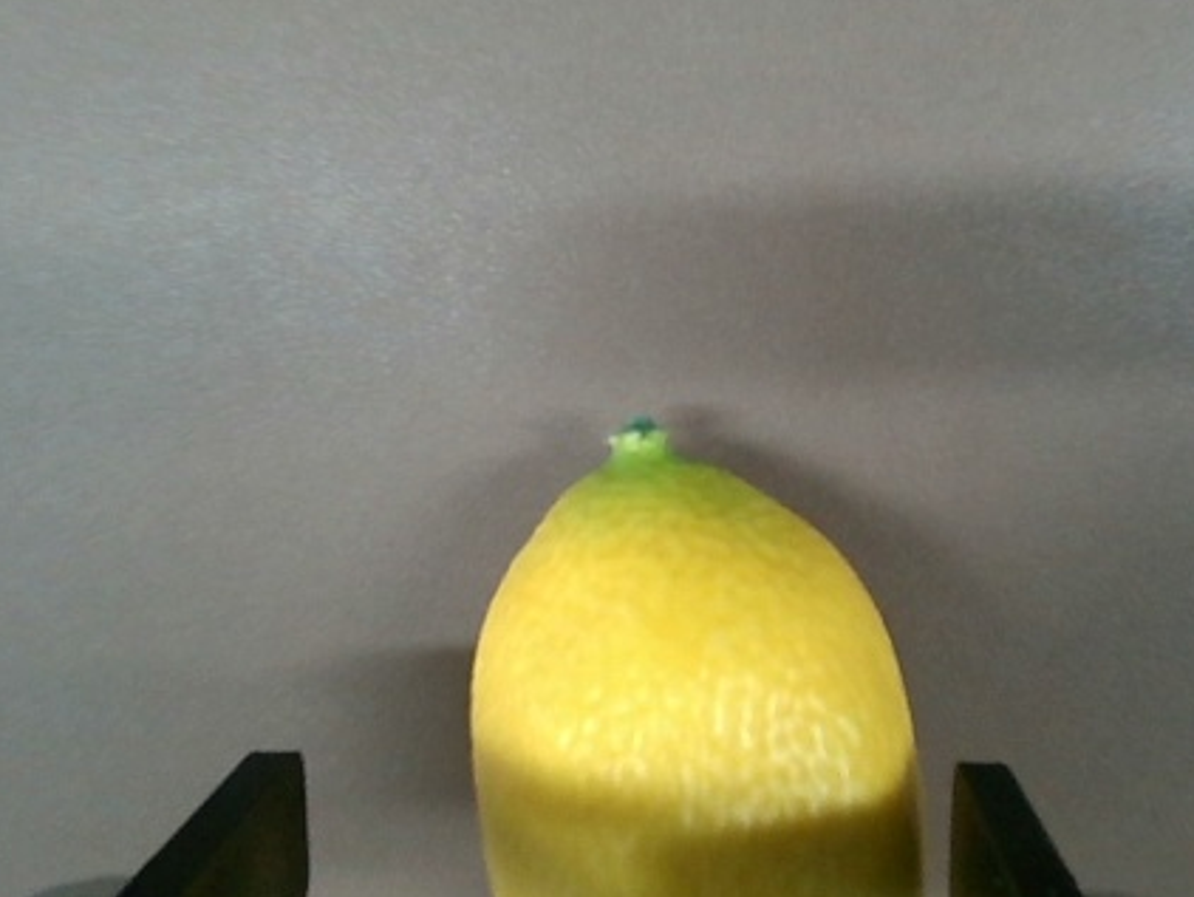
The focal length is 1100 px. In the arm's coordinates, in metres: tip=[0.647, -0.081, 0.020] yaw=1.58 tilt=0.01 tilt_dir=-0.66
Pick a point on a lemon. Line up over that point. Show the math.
Lemon: pixel (694, 742)
Where the gripper would land: (630, 814)
Error right in the image: about 0.011 m
Error up in the image: about 0.025 m
Image right, in the arm's axes = (cos(yaw), sin(yaw)) = (cos(1.58), sin(1.58)) = (-0.009, 1.000)
Image up, in the arm's axes = (-sin(yaw), cos(yaw)) = (-1.000, -0.009)
Move = error right * image right + error up * image up = 0.011 * (-0.009, 1.000) + 0.025 * (-1.000, -0.009) = (-0.025, 0.011) m
Target = tip + move = (0.647, -0.081) + (-0.025, 0.011) = (0.622, -0.070) m
Length of the move = sqrt((-0.025)^2 + 0.011^2) = 0.027 m
Lined up before moving (within 0.02 m)? 0.027 >= 0.02, so no
